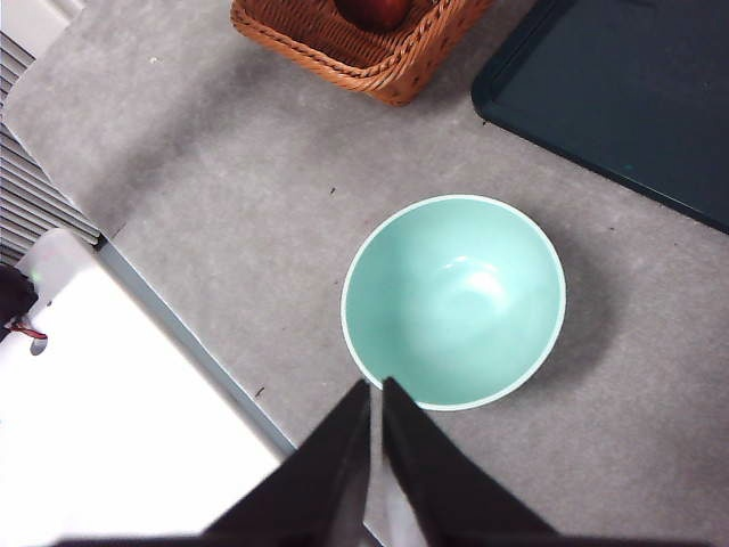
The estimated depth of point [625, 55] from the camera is 0.342 m.
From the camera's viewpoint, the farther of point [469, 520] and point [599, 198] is point [599, 198].
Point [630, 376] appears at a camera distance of 0.275 m.
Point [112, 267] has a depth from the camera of 0.453 m.
